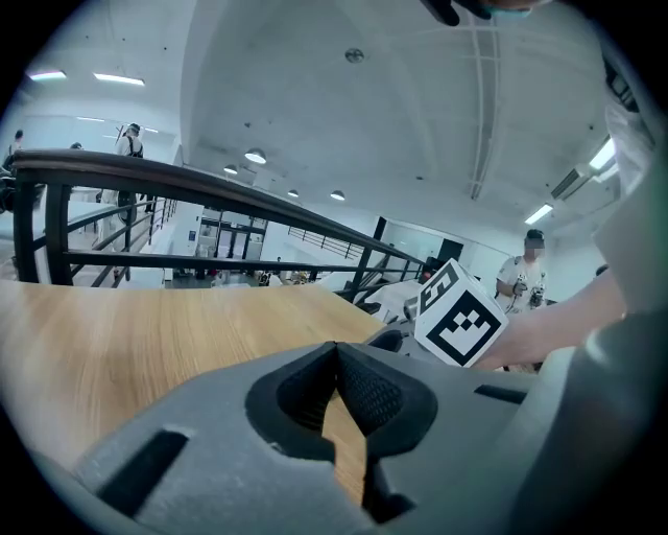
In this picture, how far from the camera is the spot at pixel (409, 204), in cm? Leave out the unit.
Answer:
469
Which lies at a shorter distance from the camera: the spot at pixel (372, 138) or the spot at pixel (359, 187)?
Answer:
spot at pixel (372, 138)
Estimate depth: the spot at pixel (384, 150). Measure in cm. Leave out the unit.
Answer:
333
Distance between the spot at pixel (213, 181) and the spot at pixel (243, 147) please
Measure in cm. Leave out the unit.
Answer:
570
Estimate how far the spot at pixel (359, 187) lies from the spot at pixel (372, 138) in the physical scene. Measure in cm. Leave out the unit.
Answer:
233
